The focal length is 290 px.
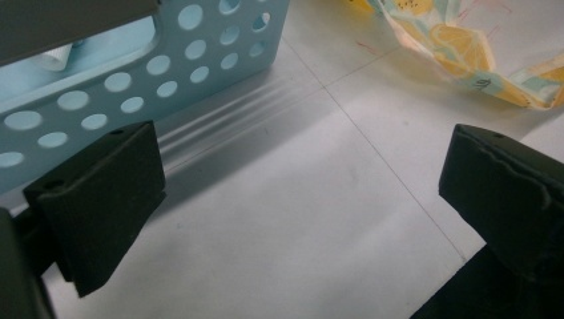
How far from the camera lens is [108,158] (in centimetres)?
6.4

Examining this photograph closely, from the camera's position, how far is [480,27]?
190mm

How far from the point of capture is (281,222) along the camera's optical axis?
127mm

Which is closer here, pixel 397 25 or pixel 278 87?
pixel 278 87

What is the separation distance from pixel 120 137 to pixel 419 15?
0.634ft

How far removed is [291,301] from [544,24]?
0.247m

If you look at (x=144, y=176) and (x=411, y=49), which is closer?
(x=144, y=176)

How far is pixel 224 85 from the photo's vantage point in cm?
14.5

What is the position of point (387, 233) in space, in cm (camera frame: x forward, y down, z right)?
(13.0, 3.3, 4.8)

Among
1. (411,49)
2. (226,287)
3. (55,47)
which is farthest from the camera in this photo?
(411,49)

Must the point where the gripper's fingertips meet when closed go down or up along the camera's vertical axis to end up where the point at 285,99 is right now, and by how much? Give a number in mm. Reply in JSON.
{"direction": "up", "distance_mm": 27}

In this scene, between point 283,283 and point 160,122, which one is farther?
point 160,122

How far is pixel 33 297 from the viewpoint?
0.041 meters

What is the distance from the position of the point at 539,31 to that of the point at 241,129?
0.214 m

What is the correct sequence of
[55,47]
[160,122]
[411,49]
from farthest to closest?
[411,49] > [160,122] > [55,47]

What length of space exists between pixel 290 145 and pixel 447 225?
0.083 metres

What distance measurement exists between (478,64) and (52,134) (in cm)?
21.7

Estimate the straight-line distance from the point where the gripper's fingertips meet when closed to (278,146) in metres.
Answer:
0.033

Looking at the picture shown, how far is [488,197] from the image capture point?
71mm

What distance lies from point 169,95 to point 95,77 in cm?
3.5

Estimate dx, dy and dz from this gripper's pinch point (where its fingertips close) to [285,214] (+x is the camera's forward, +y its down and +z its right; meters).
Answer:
(0.020, 0.029, -0.003)

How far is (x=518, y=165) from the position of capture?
63mm

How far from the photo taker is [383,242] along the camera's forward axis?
0.421ft

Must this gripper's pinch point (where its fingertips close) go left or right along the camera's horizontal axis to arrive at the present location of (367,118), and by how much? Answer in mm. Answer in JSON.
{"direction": "right", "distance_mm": 41}

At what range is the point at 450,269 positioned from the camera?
12.7 cm

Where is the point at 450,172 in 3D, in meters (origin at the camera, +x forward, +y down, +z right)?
(0.082, 0.004, 0.048)

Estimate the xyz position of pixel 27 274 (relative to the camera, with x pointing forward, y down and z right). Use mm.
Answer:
(44, 17, -39)
